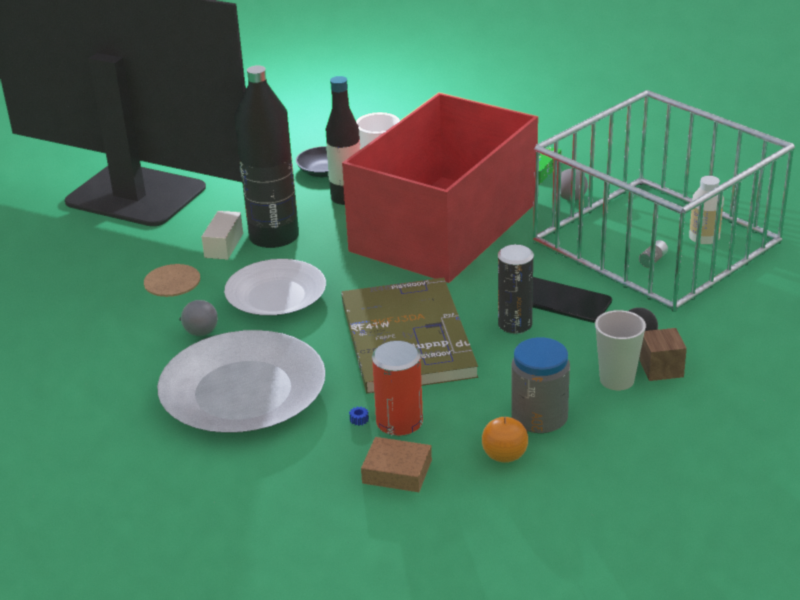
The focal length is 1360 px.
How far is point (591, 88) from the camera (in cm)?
279.5
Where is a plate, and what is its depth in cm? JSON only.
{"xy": [241, 381], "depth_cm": 200.7}
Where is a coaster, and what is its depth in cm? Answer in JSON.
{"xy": [172, 280], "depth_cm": 224.4}
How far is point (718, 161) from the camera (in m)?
2.515
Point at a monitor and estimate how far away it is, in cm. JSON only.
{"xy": [128, 94], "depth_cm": 236.2}
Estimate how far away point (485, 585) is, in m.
1.652
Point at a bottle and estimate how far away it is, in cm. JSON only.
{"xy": [266, 164], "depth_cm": 223.5}
